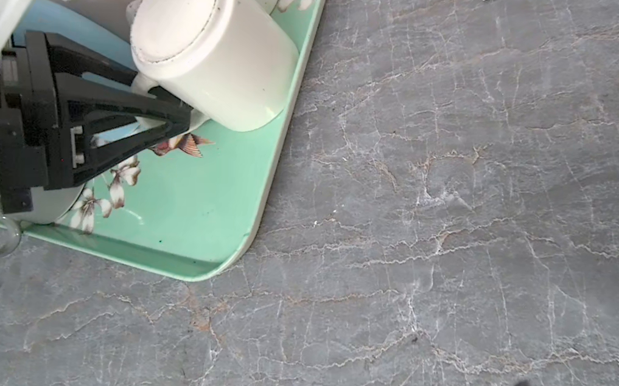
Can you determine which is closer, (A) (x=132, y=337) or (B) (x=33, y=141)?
(B) (x=33, y=141)

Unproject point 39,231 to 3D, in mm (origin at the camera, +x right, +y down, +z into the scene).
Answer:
(-221, 29, 418)

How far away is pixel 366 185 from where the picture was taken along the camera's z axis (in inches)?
10.85

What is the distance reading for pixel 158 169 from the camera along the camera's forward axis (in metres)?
0.380

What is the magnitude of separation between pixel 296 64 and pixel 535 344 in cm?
24.6

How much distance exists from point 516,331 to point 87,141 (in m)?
0.282

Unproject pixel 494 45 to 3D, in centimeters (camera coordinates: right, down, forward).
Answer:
(12.3, -9.2, 25.2)

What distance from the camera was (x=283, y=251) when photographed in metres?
0.297

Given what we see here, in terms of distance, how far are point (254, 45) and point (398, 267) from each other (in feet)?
0.557

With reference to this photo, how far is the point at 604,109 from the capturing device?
0.673ft

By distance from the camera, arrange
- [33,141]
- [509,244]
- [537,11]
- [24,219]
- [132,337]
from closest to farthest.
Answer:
[509,244]
[537,11]
[33,141]
[132,337]
[24,219]

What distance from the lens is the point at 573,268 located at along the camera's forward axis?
7.70 inches

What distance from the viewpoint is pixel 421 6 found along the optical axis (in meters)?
0.291

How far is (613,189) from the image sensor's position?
0.193 m

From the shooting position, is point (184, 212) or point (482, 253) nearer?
point (482, 253)

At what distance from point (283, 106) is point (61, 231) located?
9.12 inches

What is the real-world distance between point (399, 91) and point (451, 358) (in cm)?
16.6

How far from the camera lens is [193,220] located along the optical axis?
0.344 metres

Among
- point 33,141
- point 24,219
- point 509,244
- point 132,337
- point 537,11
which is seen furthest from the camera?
point 24,219

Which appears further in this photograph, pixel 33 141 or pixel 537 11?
pixel 33 141

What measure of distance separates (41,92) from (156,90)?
0.074 m

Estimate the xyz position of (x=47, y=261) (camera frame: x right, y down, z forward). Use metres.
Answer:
(-0.219, 0.054, 0.427)

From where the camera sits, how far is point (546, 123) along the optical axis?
22.1cm
